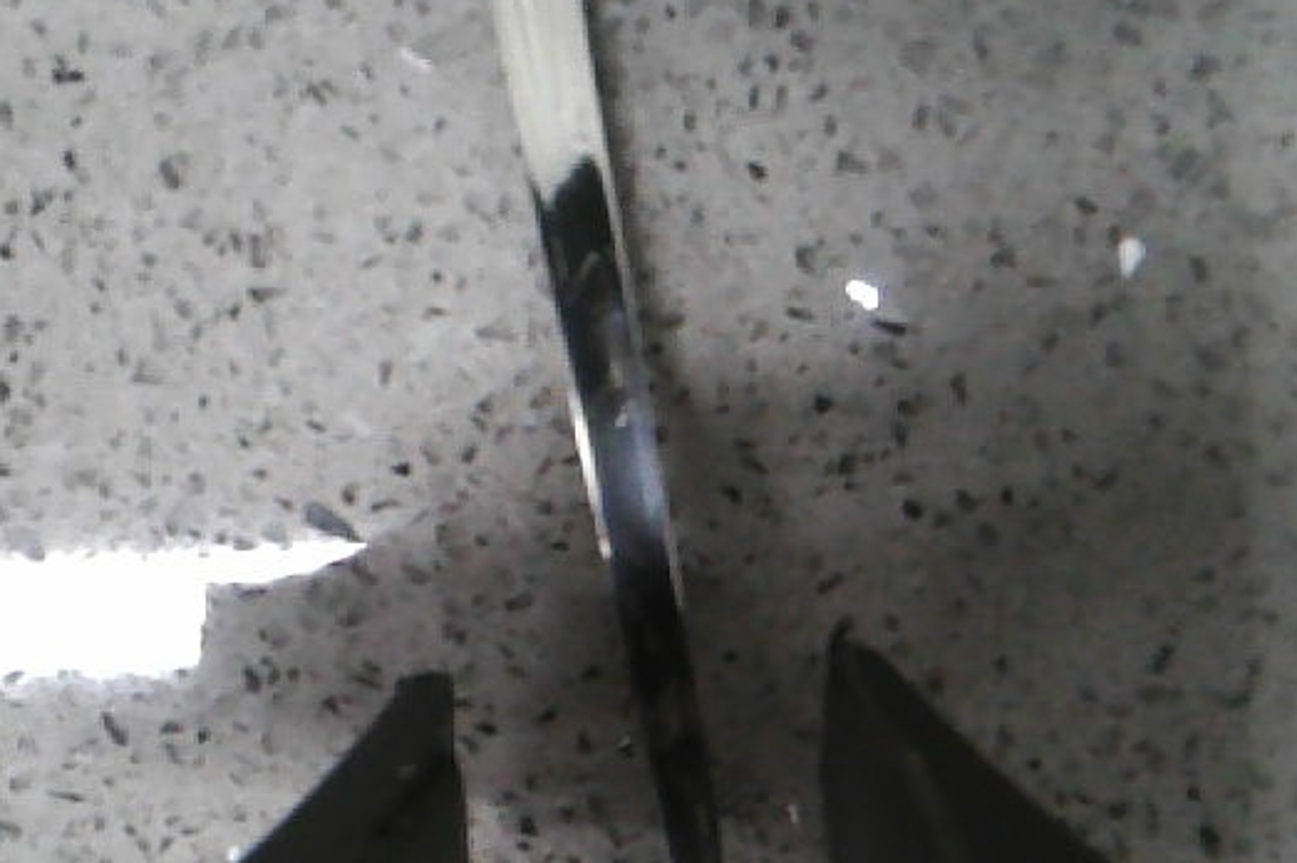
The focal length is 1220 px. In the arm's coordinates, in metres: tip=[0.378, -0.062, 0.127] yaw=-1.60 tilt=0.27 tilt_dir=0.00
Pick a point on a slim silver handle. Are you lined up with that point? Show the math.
Slim silver handle: at (608, 474)
Where the gripper would land: (653, 701)
Gap right in the picture ≈ -0.004 m
Gap up in the picture ≈ 0.025 m
Picture right, in the arm's axes = (cos(yaw), sin(yaw)) = (cos(-1.60), sin(-1.60)) = (-0.029, -1.000)
Picture up, in the arm's axes = (-sin(yaw), cos(yaw)) = (1.000, -0.029)
Move = gap right × picture right + gap up × picture up = -0.004 × (-0.029, -1.000) + 0.025 × (1.000, -0.029) = (0.025, 0.003) m
New position = tip + move = (0.378, -0.062) + (0.025, 0.003) = (0.403, -0.059) m
Distance to move = √(0.025² + 0.003²) = 0.025 m
Lined up (within 0.02 m)? 0.025 ≥ 0.02, so no
